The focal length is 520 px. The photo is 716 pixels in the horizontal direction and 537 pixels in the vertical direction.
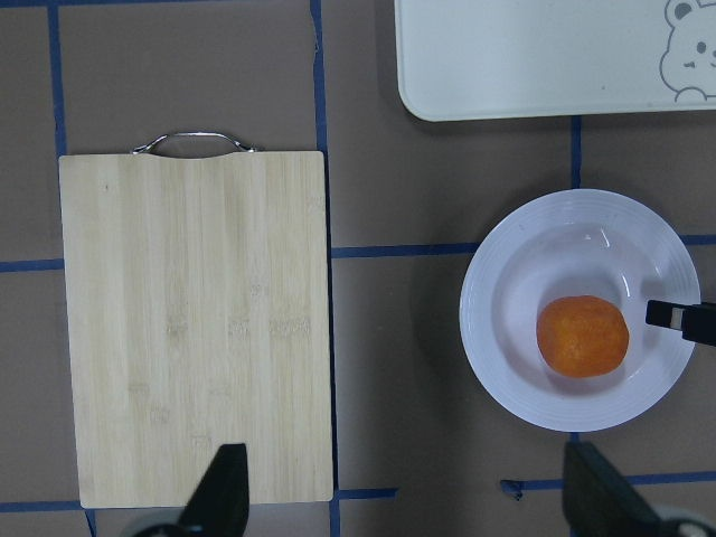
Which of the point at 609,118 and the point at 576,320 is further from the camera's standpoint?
the point at 609,118

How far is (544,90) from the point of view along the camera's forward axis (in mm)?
484

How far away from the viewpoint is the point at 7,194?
0.480 metres

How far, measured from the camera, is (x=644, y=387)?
48.6 cm

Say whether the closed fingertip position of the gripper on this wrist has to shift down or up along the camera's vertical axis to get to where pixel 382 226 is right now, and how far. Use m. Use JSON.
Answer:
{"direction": "up", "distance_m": 0.098}

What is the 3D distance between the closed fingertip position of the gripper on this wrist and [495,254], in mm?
332

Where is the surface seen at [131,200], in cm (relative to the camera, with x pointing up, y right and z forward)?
(6.2, -21.4, 47.9)

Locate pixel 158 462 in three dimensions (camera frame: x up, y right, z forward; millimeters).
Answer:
(-188, -197, 498)

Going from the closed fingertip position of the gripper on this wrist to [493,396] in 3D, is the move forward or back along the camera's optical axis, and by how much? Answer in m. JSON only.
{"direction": "forward", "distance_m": 0.316}

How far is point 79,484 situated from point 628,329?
21.60 inches

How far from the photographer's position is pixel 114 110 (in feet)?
1.564

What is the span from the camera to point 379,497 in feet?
1.679

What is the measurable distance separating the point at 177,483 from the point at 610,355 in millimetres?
416

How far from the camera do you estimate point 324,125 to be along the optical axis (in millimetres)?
483

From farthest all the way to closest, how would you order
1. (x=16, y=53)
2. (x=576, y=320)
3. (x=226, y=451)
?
(x=16, y=53) → (x=576, y=320) → (x=226, y=451)

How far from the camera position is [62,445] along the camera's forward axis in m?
0.500

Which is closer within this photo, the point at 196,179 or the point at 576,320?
the point at 576,320

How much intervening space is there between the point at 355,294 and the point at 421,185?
12.2 cm

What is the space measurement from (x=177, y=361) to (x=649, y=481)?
0.483 metres

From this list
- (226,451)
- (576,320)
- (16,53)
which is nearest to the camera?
(226,451)

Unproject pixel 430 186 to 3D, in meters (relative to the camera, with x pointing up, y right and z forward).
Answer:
(0.077, 0.064, 0.490)

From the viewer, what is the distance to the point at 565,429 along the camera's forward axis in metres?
0.483

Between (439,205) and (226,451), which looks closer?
(226,451)

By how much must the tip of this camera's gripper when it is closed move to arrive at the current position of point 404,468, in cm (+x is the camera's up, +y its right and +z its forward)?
(-14.0, 2.9, 35.1)

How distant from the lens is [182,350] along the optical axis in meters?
0.490

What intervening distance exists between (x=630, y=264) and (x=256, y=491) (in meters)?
0.417

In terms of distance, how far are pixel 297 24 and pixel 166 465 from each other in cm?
43.5
